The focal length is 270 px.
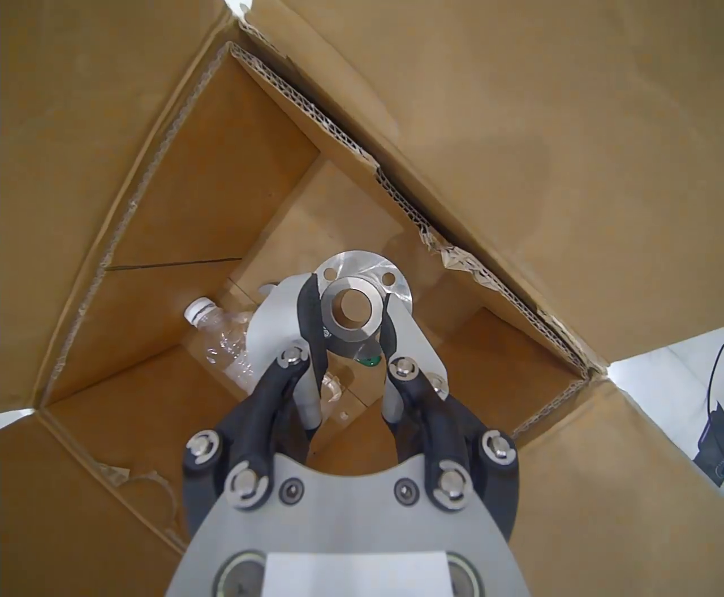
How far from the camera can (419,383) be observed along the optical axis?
8.0cm

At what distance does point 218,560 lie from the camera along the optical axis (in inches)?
2.05

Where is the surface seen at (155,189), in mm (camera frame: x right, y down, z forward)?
(-116, -66, 152)

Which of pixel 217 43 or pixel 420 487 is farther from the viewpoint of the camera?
pixel 217 43

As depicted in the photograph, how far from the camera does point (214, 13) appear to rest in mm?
111

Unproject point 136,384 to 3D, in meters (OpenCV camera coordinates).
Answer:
(-0.217, 0.083, 0.260)

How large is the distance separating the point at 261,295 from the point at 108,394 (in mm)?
168

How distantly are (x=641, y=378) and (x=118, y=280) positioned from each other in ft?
1.878

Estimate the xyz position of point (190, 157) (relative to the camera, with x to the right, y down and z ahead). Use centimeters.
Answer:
(-9.6, -8.6, 15.5)

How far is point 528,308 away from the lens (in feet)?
0.451

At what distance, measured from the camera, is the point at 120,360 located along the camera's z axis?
0.242m

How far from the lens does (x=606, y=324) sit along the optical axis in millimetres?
119

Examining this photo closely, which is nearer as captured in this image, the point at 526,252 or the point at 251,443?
the point at 251,443

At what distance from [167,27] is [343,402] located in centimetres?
33.4

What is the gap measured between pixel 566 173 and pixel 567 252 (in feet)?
0.110

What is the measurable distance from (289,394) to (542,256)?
0.121 meters

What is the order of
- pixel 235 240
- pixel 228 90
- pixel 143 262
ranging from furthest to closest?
pixel 235 240 > pixel 143 262 > pixel 228 90

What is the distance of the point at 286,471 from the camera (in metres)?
0.064

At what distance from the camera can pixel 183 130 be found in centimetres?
14.1

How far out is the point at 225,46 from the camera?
0.126m

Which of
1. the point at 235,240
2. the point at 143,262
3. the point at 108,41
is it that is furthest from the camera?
the point at 235,240

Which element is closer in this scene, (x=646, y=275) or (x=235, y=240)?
(x=646, y=275)

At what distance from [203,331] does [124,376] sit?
0.307 ft
